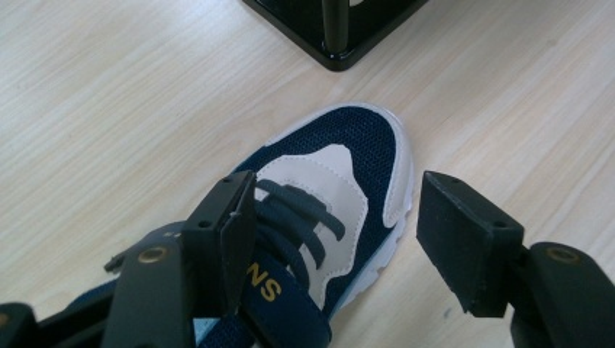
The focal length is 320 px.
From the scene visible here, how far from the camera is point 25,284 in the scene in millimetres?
194

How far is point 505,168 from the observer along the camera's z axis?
188 mm

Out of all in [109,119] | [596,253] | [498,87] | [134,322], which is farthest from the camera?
[109,119]

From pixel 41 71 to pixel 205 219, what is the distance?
0.895 feet

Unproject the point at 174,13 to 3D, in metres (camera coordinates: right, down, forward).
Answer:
(-0.109, -0.131, 0.255)

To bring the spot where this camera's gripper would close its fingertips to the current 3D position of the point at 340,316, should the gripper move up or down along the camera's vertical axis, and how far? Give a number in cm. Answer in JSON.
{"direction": "down", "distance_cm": 7.0}

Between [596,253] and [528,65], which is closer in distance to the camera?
[596,253]

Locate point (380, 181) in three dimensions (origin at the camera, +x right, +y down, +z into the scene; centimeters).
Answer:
(3.9, 0.4, 16.9)

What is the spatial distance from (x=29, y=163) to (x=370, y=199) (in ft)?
0.781

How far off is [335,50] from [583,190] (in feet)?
0.559

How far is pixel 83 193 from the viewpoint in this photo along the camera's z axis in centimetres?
21.0

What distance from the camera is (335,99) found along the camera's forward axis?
0.708 ft

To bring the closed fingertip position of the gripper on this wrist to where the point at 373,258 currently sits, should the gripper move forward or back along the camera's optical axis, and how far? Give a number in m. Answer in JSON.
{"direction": "forward", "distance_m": 0.052}

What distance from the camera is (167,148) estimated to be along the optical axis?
21.6 centimetres

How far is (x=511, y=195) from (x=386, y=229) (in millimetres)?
81

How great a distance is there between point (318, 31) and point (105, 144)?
170 mm

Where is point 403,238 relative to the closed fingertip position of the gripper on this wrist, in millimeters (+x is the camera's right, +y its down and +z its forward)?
(46, 30, 68)

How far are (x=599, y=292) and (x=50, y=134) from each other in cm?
30.0

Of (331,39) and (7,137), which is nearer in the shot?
(331,39)

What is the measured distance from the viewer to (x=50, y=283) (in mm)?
193

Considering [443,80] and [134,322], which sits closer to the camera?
[134,322]

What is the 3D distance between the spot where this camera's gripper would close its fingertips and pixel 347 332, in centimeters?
9.6

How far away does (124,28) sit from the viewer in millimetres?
255

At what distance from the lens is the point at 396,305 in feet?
0.559

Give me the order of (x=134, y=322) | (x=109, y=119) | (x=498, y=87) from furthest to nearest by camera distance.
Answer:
(x=109, y=119)
(x=498, y=87)
(x=134, y=322)

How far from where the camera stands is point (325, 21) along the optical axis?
0.191m

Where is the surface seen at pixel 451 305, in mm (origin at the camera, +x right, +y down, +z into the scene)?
(77, 70, 168)
